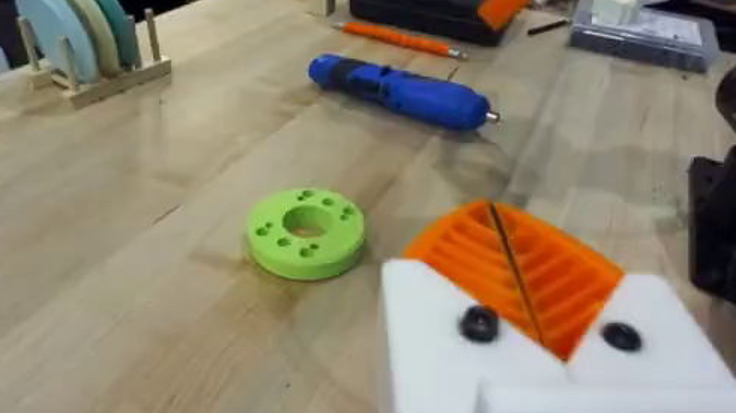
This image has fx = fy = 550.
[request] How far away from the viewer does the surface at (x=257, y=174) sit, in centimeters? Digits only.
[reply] 48.5
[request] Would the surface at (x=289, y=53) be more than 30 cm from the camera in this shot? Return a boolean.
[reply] True
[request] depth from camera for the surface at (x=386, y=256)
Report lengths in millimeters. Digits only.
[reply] 416
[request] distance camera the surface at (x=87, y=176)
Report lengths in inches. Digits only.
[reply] 18.2
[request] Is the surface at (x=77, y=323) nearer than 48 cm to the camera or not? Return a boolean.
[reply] True
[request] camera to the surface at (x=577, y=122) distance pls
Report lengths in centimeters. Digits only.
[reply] 61.5
